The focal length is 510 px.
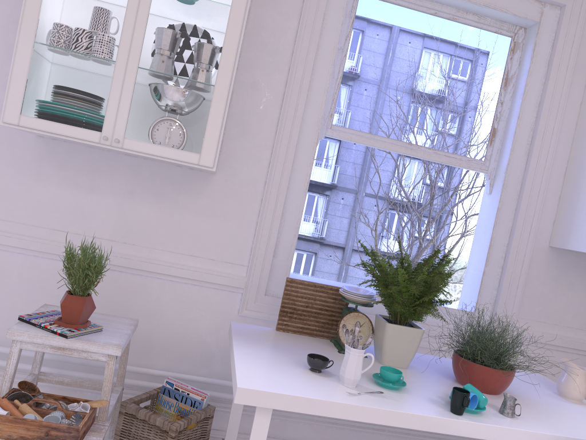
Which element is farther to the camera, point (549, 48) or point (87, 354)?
point (549, 48)

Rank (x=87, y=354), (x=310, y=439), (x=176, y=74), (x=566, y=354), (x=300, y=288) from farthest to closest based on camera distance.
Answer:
(x=566, y=354)
(x=310, y=439)
(x=300, y=288)
(x=176, y=74)
(x=87, y=354)

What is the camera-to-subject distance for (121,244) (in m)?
2.38

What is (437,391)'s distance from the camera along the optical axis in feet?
6.03

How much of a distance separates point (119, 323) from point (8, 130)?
1018 millimetres

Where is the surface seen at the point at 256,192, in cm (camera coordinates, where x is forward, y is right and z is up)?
(247, -18, 13)

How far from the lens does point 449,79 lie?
2725 millimetres

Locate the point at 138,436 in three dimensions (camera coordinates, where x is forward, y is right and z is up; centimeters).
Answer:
(198, -60, -84)

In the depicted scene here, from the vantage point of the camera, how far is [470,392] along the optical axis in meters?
1.69

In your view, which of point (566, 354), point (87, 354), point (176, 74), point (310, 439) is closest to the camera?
point (87, 354)

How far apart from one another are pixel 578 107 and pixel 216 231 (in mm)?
2005

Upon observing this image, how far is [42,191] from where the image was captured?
2.32 metres

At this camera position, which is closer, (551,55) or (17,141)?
(17,141)

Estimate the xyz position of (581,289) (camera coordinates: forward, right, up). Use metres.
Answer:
(2.76, 1.57, -0.37)

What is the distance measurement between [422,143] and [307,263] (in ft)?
11.1

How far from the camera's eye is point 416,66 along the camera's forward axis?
269 cm

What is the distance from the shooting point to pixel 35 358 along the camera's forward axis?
2143mm

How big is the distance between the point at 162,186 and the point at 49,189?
19.8 inches

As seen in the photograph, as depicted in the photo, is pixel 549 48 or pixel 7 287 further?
pixel 549 48

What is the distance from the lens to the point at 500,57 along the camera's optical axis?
2.76 metres

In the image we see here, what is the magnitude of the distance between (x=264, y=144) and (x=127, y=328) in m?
1.05

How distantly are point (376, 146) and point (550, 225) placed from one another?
102cm

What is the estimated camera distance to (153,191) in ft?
7.84
